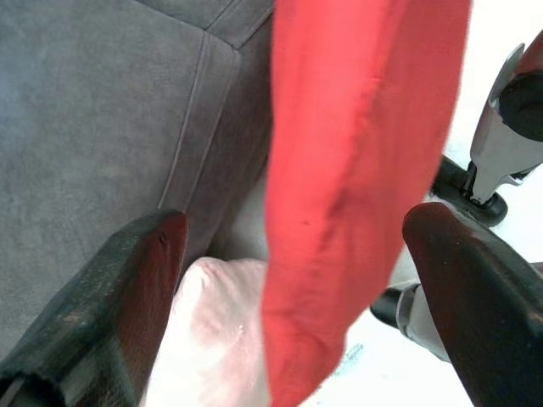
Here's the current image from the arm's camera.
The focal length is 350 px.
depth at the spot at pixel (64, 203): 0.34 metres
the spot at pixel (248, 125) z-depth: 0.46 metres
the spot at pixel (104, 23) depth value: 0.37 metres
the spot at pixel (299, 219) distance from lens: 0.12 metres
sensor-to-spot at pixel (370, 93) distance: 0.11 metres
